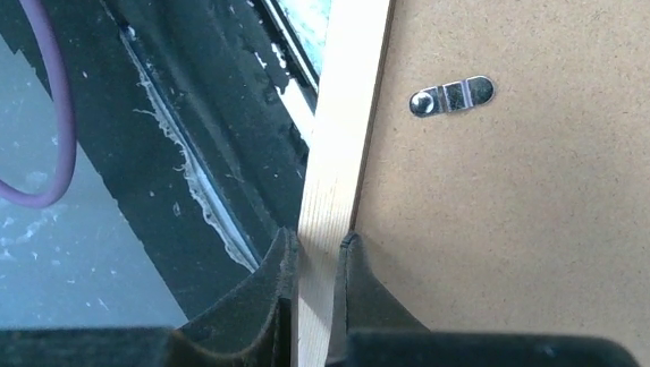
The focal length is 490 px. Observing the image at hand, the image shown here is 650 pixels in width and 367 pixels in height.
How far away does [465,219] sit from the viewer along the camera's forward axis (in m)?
0.15

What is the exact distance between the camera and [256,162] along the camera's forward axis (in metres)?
0.23

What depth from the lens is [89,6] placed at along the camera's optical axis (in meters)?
0.23

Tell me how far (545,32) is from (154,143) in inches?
7.00

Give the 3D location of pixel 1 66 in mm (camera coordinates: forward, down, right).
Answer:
(256, -60, -166)

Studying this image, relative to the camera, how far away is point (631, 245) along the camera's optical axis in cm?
15.1

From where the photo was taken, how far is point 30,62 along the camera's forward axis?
0.25 metres

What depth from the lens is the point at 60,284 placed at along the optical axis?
28.4 centimetres

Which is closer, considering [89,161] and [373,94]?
[373,94]

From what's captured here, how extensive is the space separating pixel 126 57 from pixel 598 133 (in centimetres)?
19.8

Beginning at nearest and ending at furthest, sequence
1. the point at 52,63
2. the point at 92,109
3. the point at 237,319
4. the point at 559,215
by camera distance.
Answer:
the point at 237,319 < the point at 559,215 < the point at 52,63 < the point at 92,109

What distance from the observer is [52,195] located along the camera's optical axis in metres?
0.23

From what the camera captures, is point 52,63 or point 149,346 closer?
point 149,346

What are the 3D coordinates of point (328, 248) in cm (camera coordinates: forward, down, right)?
(12.6, 1.7, 0.1)

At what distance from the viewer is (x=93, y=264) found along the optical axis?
27.2cm

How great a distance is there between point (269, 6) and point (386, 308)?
156 millimetres

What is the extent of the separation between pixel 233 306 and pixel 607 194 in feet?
0.39

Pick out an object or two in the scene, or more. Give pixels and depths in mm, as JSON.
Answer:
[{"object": "metal turn clip", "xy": [453, 96], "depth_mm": 133}]
